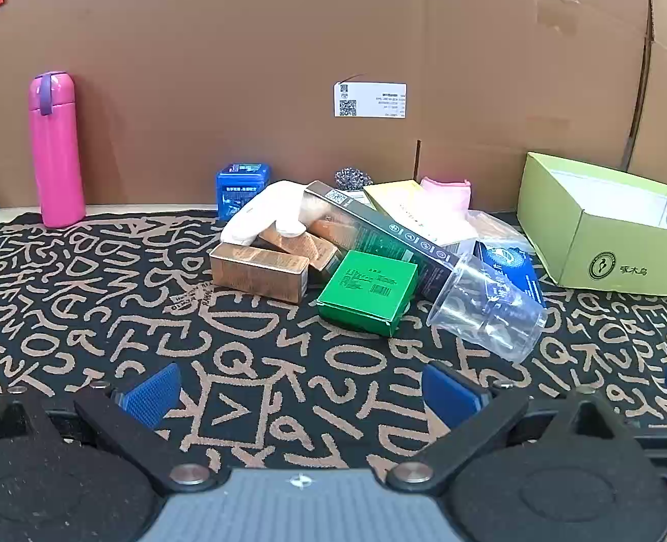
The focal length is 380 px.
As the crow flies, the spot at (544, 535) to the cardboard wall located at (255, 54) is 438 millimetres.
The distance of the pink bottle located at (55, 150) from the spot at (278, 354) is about 375 millimetres.
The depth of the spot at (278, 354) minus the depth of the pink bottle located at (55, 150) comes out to -93 millimetres.
